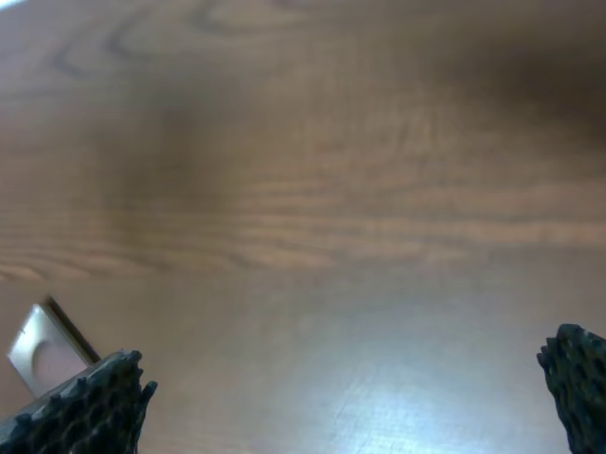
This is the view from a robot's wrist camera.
What distance separates the spot at pixel (291, 76) from the camera in centimeters?
From the viewpoint of this photo, the spot at pixel (291, 76) is 35.6cm away.
The spot at pixel (443, 207) and the spot at pixel (164, 399): how much farther off is the second one in centimeters?
Relative to the spot at pixel (443, 207), the spot at pixel (164, 399) is further back by 8.2cm.
Is the spot at pixel (566, 87) or the spot at pixel (288, 88) the nearer one?
Of the spot at pixel (288, 88) and the spot at pixel (566, 87), the one nearer the lens is the spot at pixel (566, 87).
How far away from the viewer does the spot at pixel (465, 352) sit in centimeters?
From where the picture was taken, the spot at pixel (465, 352) is about 27.5cm away.
